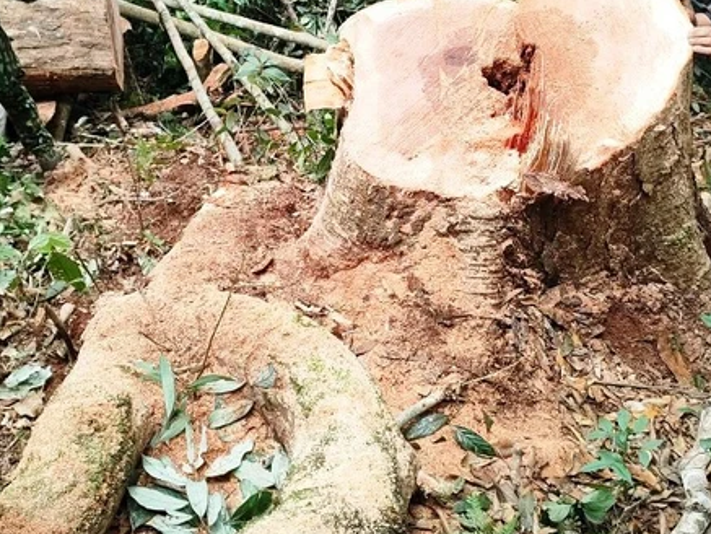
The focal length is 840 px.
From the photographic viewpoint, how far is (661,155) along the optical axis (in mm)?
2632

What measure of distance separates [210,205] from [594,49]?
5.46 ft

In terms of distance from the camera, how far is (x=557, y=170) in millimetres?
2682

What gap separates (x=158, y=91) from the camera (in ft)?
19.1

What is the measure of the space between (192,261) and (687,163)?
1806mm

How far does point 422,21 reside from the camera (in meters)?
3.03

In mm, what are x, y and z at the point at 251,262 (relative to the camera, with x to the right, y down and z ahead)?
(-394, -18, 3208)

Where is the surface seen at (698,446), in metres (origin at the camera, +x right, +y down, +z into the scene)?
(1.05, 0.55, 2.60)

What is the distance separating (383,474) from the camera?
221 centimetres

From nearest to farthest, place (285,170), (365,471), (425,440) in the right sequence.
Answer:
(365,471) → (425,440) → (285,170)

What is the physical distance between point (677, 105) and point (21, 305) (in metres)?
2.48

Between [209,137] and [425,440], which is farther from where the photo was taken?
[209,137]

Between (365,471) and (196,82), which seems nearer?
(365,471)

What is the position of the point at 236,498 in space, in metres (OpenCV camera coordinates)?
(-0.34, 0.66, 2.44)

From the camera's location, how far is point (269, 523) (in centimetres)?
201

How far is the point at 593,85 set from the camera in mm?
2735

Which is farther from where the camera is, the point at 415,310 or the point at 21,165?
the point at 21,165

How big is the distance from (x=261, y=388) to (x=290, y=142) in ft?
7.61

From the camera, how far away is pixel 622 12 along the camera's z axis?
9.27ft

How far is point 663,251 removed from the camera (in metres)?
2.90

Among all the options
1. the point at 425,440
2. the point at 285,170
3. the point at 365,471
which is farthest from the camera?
the point at 285,170

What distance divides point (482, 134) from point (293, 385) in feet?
3.41

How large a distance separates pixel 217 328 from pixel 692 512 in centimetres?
153
